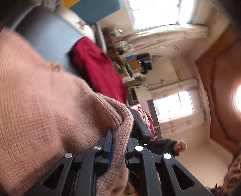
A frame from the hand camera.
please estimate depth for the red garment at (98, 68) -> ~39.2 cm.
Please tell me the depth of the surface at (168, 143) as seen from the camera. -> ~107.6 cm.
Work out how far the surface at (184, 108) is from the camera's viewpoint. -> ~269.8 cm.
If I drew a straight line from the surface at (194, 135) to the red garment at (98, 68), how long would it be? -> ~379.1 cm.
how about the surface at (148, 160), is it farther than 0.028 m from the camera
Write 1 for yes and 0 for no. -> 1
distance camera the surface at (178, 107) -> ~280.4 cm.
